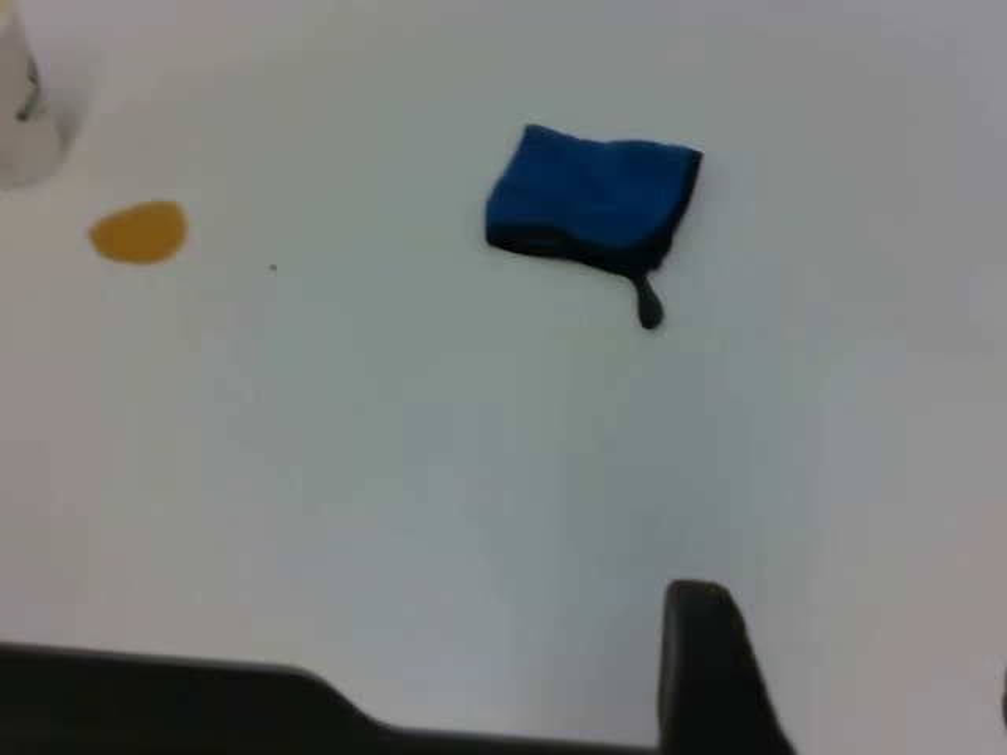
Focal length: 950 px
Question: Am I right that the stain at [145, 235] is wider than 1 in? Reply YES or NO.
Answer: YES.

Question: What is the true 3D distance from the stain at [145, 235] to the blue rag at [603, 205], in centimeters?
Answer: I get 28.7 cm.

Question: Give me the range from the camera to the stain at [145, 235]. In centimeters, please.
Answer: Roughly 60.4 cm.

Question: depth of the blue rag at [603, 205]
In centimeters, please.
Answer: About 59.9 cm.

